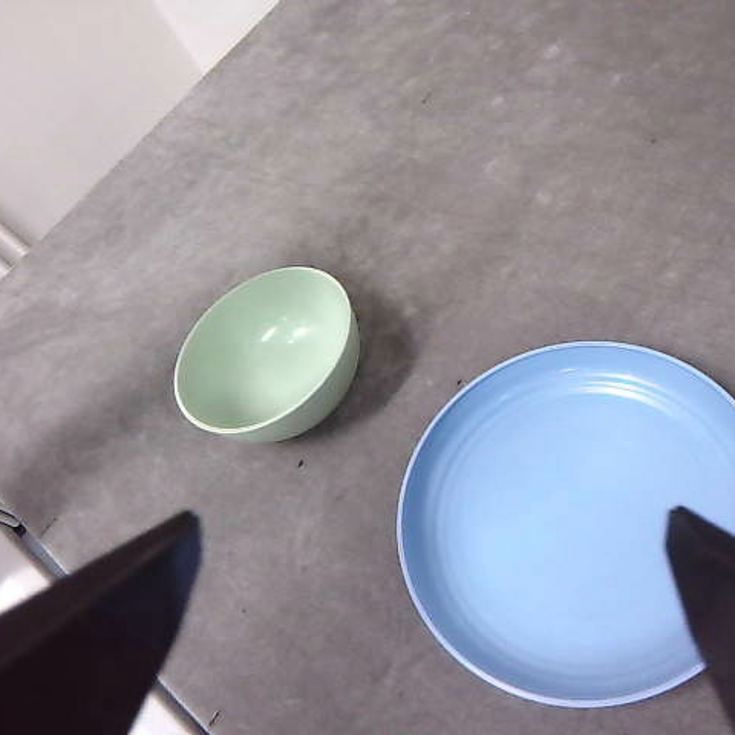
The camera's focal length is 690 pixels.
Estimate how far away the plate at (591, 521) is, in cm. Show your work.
True size ≈ 20.0 cm
Edge pixels: (479, 675), (688, 366)
Apparent size = √((688 - 479)² + (675 - 366)²) = 373 px
Distance = focal length × true size / apparent size = 690 × 20.0 / 373 = 37.0 cm
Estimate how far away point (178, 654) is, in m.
0.43
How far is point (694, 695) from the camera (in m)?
0.33
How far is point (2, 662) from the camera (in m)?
0.07
